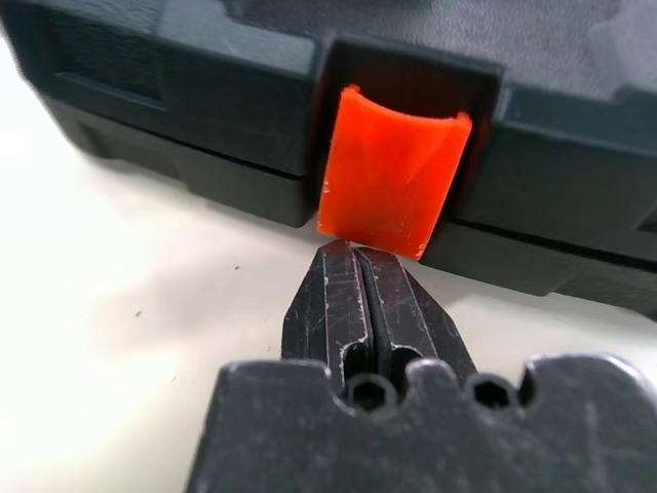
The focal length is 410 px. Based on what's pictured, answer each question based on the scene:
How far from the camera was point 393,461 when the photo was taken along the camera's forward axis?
3.2 centimetres

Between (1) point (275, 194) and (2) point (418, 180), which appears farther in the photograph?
(1) point (275, 194)

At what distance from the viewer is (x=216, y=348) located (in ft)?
0.336

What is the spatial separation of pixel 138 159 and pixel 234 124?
0.177 feet

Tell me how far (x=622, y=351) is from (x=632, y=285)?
21 mm

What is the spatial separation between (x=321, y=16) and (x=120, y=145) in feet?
0.249

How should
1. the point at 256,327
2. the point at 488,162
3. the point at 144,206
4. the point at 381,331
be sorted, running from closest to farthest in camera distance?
1. the point at 381,331
2. the point at 488,162
3. the point at 256,327
4. the point at 144,206

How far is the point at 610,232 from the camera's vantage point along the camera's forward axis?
0.089 m

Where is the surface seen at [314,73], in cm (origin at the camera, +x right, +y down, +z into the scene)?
(-0.2, -3.5, 8.2)

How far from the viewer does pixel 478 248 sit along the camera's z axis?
10.3 centimetres

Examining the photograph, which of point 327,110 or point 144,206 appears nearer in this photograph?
point 327,110

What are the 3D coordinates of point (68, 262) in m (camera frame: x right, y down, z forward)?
(-0.073, 0.005, 0.113)

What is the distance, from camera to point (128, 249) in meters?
0.117

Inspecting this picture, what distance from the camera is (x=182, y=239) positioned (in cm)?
11.9

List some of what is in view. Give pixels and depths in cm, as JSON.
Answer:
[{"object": "small orange latch", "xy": [391, 183], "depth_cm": 8.9}]

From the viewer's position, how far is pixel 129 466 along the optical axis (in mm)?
86

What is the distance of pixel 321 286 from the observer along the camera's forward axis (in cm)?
7.3

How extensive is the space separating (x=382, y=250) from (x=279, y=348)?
0.036 m
